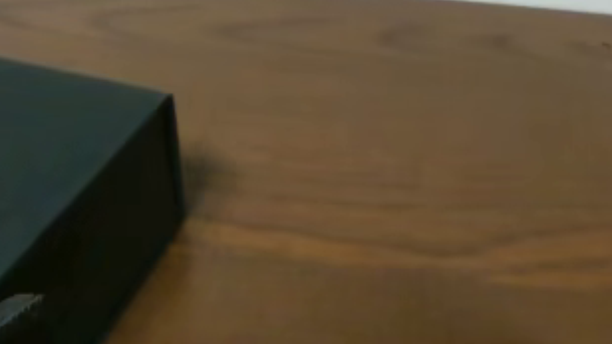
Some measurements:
nearest to cam (the spot at pixel [227, 201]|the spot at pixel [306, 22]) = The spot at pixel [227, 201].
nearest to cam (the spot at pixel [110, 229]|the spot at pixel [577, 263]) = The spot at pixel [110, 229].
nearest to cam (the spot at pixel [100, 199]|the spot at pixel [148, 263]) = The spot at pixel [100, 199].
